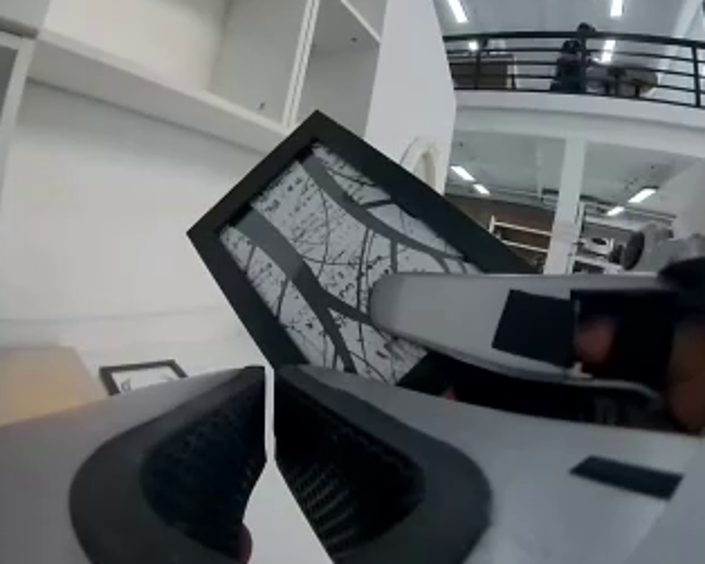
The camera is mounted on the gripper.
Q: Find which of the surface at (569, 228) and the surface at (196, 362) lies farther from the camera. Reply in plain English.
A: The surface at (569, 228) is deeper.
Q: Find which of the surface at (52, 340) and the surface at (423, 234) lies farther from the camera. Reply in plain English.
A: The surface at (52, 340) is deeper.
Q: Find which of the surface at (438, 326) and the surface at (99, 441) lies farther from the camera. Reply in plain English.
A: The surface at (438, 326) is deeper.
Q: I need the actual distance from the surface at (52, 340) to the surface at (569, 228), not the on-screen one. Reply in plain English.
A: They're about 404.7 centimetres apart.
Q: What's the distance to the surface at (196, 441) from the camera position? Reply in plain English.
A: 7.8 centimetres or so.
